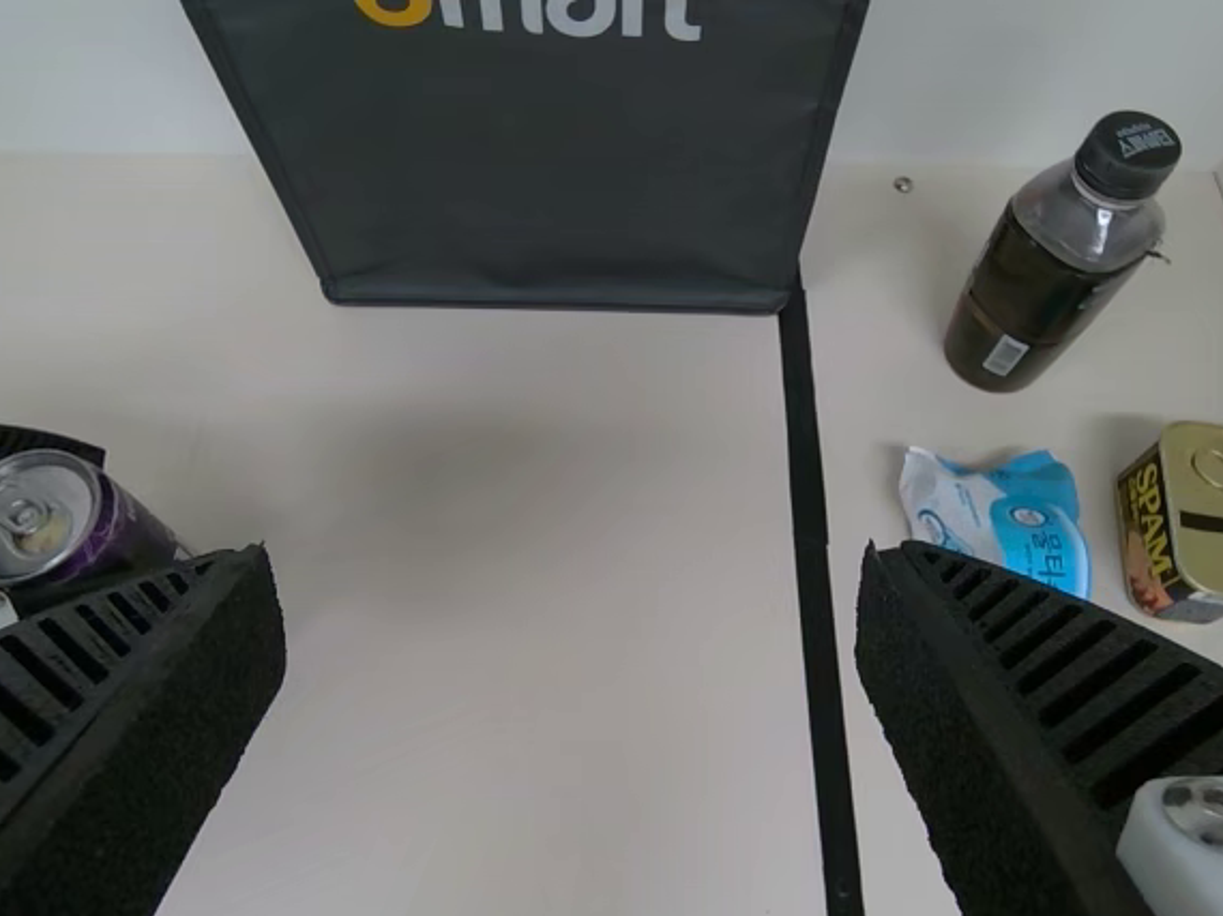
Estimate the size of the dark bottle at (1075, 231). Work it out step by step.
Actual size: about 16.7 cm
Opposite edges: (955, 370), (1168, 126)
Size in pixels = sqrt((1168 - 955)^2 + (370 - 126)^2) = 324 px
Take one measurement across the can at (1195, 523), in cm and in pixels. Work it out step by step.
Actual size: about 10.6 cm
Opposite edges: (1175, 423), (1215, 618)
Size in pixels = sqrt((1215 - 1175)^2 + (618 - 423)^2) = 199 px
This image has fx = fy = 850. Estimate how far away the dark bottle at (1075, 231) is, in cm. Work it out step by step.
Distance from the camera = focal length * actual size / size in pixels = 850 * 16.7 / 324 = 43.8 cm
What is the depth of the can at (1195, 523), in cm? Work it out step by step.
Distance from the camera = focal length * actual size / size in pixels = 850 * 10.6 / 199 = 45.3 cm
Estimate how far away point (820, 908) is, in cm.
39.3
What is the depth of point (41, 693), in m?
0.080
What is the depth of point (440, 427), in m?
0.498
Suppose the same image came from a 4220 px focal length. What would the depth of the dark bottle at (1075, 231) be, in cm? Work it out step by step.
Distance from the camera = focal length * actual size / size in pixels = 4220 * 16.7 / 324 = 217.5 cm
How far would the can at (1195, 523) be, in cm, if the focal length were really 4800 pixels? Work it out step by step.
Distance from the camera = focal length * actual size / size in pixels = 4800 * 10.6 / 199 = 255.7 cm
